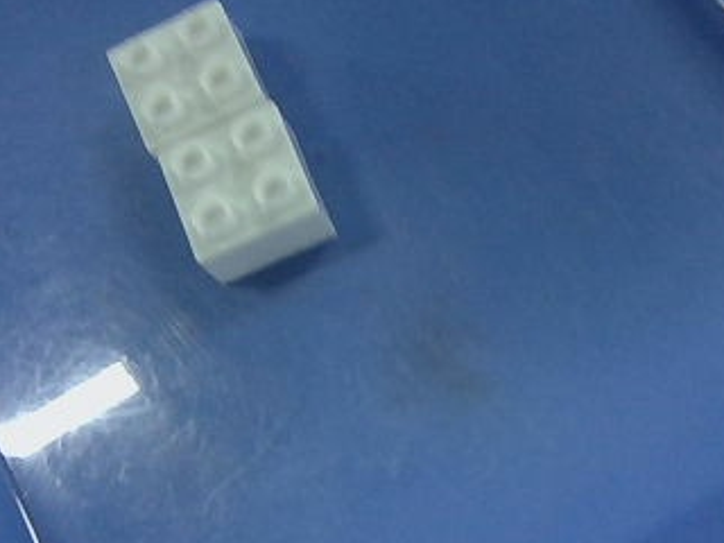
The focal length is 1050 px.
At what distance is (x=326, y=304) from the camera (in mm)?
264

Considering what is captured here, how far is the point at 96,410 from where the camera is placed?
26.7 centimetres

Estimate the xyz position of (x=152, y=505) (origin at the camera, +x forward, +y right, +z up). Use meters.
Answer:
(0.256, -0.051, -0.057)

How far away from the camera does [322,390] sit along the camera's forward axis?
25.7cm

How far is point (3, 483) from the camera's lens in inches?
10.40

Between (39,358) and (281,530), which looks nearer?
(281,530)

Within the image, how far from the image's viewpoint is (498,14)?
27.8 cm

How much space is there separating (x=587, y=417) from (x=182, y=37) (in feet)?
0.455

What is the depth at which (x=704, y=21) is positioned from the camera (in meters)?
0.266

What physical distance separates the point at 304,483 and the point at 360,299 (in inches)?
1.85

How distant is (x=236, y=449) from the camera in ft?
0.843

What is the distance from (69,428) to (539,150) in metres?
0.137

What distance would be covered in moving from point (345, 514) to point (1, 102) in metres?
0.150

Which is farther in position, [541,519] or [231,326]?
[231,326]

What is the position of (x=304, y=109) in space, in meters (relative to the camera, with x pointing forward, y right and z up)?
(0.282, -0.015, 0.043)

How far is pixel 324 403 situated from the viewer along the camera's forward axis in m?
0.256

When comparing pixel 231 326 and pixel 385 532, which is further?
pixel 231 326

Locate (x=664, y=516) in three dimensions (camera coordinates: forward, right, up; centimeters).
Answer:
(23.2, 6.8, -5.6)

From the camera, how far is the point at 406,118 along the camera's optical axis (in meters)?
0.275

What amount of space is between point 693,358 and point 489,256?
0.055 meters

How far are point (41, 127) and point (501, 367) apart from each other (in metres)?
0.143
